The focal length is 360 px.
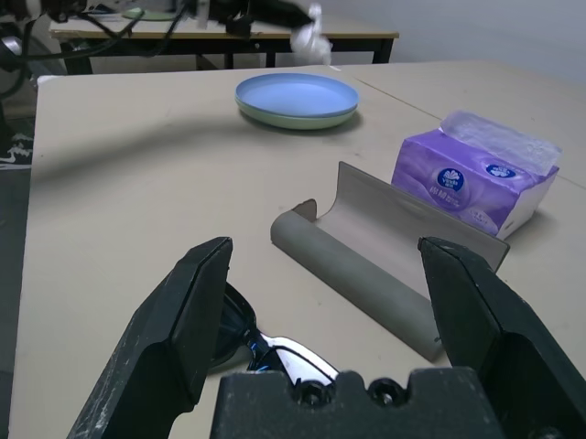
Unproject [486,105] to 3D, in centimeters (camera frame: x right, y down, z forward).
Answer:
(39.0, -22.4, 70.9)

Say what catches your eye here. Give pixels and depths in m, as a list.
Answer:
- pale green plate (295,121): 0.485 m

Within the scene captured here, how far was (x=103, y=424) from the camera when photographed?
0.201 ft

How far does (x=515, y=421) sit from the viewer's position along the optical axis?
76 mm

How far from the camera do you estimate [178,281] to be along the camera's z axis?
95mm

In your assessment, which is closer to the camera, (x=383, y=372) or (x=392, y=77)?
(x=383, y=372)

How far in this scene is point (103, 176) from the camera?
1.191ft

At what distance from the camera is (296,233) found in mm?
287

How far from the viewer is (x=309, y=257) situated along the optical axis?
27.9cm

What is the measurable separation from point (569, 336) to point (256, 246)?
0.775 feet

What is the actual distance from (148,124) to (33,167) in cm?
15.4

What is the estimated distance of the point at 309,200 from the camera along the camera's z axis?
1.047 ft

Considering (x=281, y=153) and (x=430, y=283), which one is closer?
(x=430, y=283)

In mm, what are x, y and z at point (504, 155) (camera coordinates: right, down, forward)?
(198, -59, 331)

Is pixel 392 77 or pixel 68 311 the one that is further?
pixel 392 77

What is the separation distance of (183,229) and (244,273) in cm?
7.4

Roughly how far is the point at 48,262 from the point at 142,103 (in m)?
0.347

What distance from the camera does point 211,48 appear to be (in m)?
1.181
